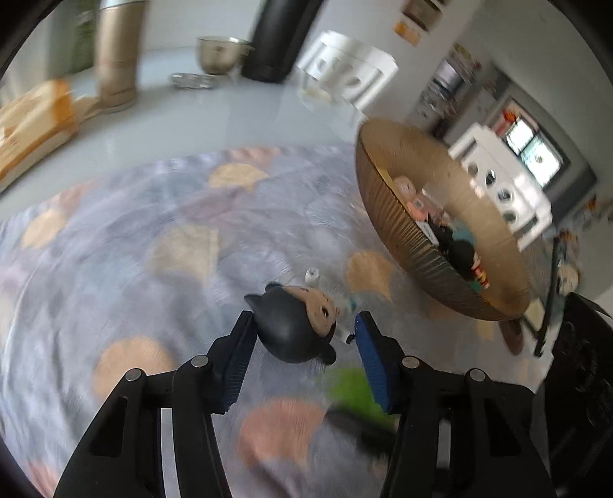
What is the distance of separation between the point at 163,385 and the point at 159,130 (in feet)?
0.866

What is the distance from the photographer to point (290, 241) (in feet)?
0.600

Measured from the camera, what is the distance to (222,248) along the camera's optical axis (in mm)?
158

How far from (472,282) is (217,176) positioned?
27.2 centimetres

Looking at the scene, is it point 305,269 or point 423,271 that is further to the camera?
point 305,269

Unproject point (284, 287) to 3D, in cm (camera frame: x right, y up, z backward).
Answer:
(-0.9, -1.5, -11.0)

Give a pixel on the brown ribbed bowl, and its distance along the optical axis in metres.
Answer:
[413,230], 0.133 metres

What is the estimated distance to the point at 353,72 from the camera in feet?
1.804

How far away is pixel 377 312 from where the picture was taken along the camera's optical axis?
17.7cm

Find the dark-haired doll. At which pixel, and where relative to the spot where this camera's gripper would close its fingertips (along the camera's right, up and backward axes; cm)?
(295, 329), offset (-0.4, 0.3, 3.2)

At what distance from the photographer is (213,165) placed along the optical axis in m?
0.198

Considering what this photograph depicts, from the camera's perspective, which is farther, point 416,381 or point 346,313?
point 346,313

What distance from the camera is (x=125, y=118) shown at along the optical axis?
197 mm

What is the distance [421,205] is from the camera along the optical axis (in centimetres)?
25.4

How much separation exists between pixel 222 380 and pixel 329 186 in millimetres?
214

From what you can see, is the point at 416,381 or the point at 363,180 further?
the point at 363,180

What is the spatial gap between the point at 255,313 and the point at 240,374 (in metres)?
0.031

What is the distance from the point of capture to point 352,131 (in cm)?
36.1

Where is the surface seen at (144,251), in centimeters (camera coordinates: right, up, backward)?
(-10.8, 0.3, -13.4)
